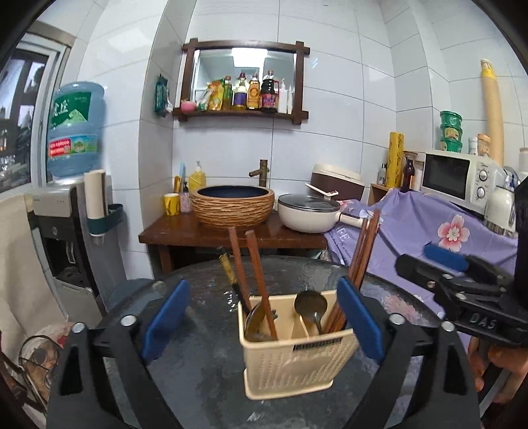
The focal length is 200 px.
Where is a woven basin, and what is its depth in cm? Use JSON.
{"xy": [222, 207], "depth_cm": 76.4}
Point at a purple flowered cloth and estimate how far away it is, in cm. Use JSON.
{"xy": [415, 219], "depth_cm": 77.6}
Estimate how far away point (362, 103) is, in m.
1.054
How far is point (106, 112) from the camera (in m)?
0.602
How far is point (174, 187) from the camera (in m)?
1.075
